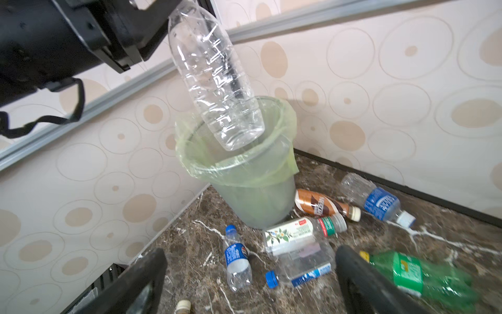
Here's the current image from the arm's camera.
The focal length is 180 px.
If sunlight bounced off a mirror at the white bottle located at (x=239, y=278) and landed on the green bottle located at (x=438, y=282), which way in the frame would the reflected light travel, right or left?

right

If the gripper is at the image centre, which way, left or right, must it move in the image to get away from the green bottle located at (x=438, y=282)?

left

